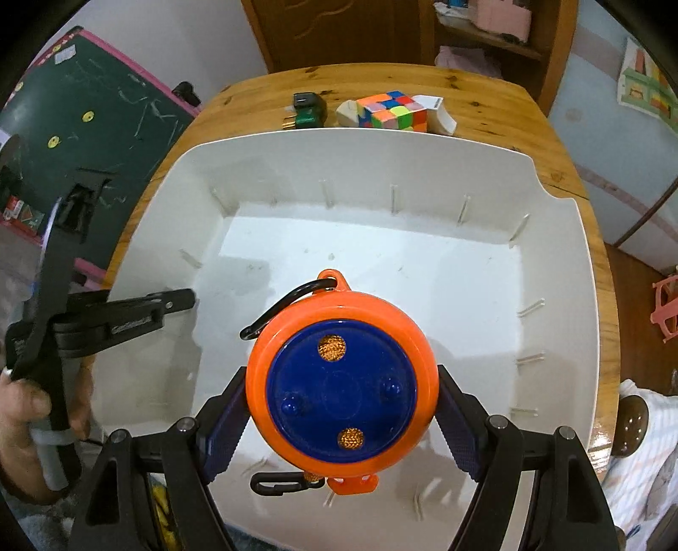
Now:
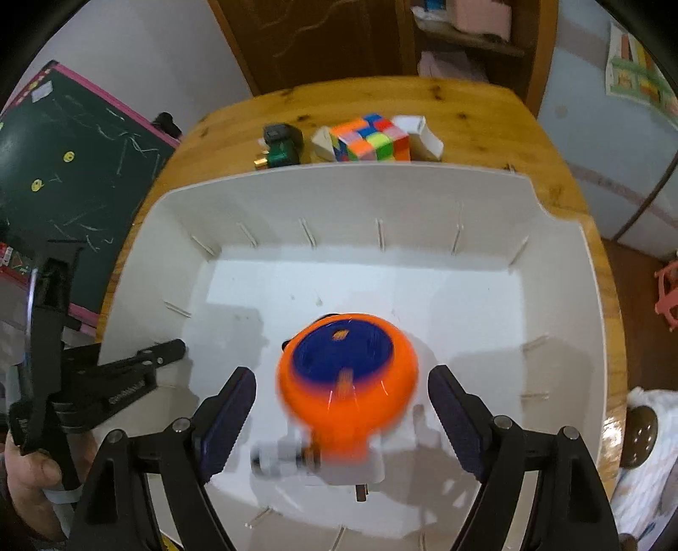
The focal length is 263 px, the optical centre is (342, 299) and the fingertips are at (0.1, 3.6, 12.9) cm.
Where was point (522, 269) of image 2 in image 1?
[521, 245]
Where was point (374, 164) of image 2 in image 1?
[395, 131]
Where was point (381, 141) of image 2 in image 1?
[402, 111]
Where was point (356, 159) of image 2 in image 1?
[379, 125]
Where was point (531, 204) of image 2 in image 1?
[532, 181]
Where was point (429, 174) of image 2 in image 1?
[443, 145]
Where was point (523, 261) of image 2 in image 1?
[523, 237]
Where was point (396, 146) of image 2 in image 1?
[416, 117]
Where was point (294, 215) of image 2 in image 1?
[314, 175]
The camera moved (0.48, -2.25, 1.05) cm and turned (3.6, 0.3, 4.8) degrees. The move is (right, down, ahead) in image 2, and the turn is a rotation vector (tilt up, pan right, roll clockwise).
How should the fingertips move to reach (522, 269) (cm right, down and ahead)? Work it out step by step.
Same point in image 1: (521, 245)
Lens distortion: too large to triangulate
Estimated depth ≈ 16.5 cm
Right of the camera ≈ 13.7 cm
Down from the camera ≈ -2.3 cm
From the fingertips = (right, down, depth) - fingertips = (13.7, -2.3, 16.5) - (0.1, 3.6, 12.9) = (13.6, -5.9, 3.6) cm
Between the fingers? no
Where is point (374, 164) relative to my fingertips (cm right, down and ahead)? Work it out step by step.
Same point in image 1: (395, 131)
Lens distortion: too large to triangulate
Estimated depth ≈ 13.8 cm
Right of the camera ≈ 1.9 cm
Down from the camera ≈ -7.9 cm
From the fingertips = (right, down, depth) - fingertips = (1.9, -7.9, 13.8) - (0.1, 3.6, 12.9) = (1.8, -11.5, 0.9) cm
Between the fingers? no
